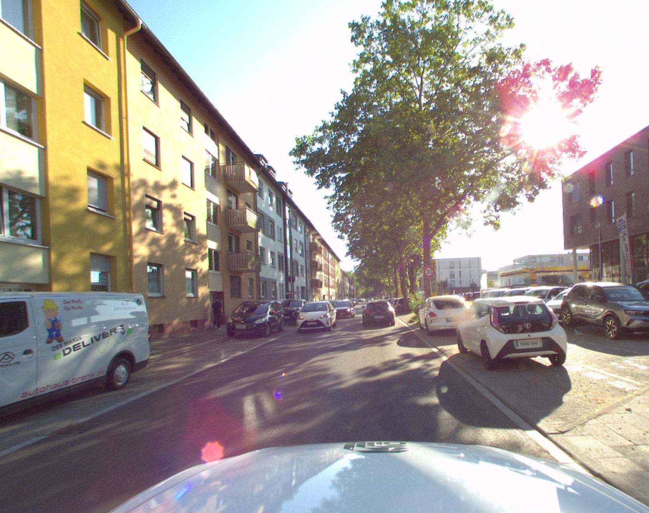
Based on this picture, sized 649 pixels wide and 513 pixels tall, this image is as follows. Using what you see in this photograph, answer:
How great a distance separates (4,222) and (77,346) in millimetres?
6250

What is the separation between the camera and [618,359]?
733 cm

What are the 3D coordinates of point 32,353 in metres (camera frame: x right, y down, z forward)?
(-4.18, 1.41, 5.97)

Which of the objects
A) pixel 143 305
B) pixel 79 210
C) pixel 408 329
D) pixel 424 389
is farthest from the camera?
pixel 408 329

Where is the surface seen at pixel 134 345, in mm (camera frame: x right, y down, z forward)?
(-3898, 1848, 8320)

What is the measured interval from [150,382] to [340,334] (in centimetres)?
934

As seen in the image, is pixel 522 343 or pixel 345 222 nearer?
pixel 522 343

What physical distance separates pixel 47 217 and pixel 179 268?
7370 millimetres

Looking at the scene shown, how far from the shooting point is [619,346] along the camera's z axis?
8969 millimetres

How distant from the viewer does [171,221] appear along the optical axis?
19083 mm

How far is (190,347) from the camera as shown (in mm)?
15084

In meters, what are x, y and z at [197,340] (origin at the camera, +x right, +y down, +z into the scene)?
(-5.38, 3.63, 16.94)

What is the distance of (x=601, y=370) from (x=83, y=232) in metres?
14.8

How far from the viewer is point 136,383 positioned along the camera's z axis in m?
8.55

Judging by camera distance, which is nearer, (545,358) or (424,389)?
(424,389)

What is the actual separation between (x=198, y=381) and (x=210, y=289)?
14657 millimetres

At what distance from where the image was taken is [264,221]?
3442cm

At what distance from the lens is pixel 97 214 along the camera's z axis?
47.5 ft

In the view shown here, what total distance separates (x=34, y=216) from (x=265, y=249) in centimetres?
2210

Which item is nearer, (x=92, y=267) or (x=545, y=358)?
(x=545, y=358)

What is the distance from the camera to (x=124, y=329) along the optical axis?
8091 mm

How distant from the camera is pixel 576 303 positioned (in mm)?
11860

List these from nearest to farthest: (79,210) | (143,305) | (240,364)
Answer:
(143,305) < (240,364) < (79,210)
